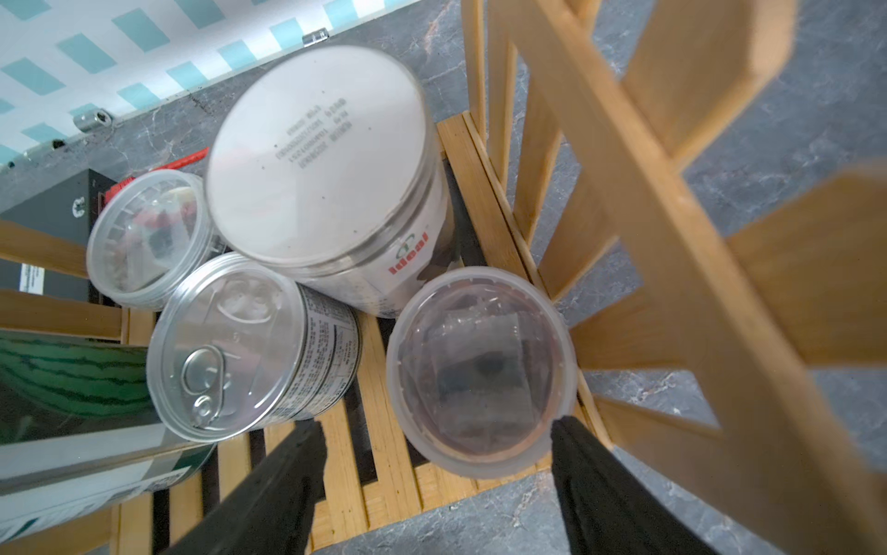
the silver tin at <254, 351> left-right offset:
3 inches left.
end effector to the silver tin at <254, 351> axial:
2 inches.
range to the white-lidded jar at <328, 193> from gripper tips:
3 inches.
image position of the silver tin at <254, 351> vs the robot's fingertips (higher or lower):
Higher.
